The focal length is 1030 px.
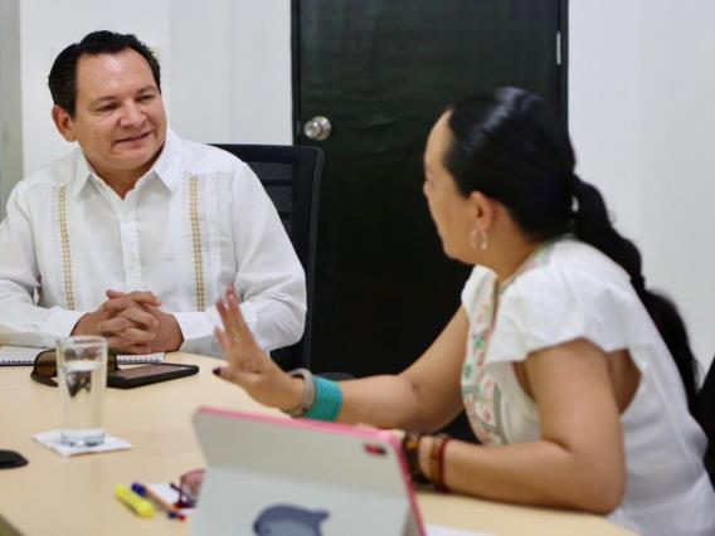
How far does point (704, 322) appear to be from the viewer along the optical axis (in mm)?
3377

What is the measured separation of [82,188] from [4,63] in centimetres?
167

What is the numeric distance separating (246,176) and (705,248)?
1.71 meters

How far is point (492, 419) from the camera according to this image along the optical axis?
4.32 ft

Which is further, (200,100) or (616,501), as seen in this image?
(200,100)

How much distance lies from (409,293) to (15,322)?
202cm

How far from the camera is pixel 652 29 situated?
365 centimetres

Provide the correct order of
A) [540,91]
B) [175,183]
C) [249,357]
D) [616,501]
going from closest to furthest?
[616,501] < [249,357] < [175,183] < [540,91]

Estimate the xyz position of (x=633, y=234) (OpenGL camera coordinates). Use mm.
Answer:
(1003, 121, -3759)

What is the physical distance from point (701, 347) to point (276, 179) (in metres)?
1.70

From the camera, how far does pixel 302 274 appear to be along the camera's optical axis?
232 centimetres

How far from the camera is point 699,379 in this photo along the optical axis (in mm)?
1446

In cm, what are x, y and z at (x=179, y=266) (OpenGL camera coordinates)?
(-40, 0, -233)

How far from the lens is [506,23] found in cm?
379

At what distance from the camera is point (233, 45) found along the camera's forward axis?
4.04 metres

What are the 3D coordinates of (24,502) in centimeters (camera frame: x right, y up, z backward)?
(-37, -26, -114)

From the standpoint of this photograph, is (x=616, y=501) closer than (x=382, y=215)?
Yes

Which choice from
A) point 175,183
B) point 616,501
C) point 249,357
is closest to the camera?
point 616,501

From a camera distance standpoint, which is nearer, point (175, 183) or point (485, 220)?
point (485, 220)

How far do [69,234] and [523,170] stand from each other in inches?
54.7

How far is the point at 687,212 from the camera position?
3.46 m

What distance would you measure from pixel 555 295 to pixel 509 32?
2.78 metres

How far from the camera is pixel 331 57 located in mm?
3900
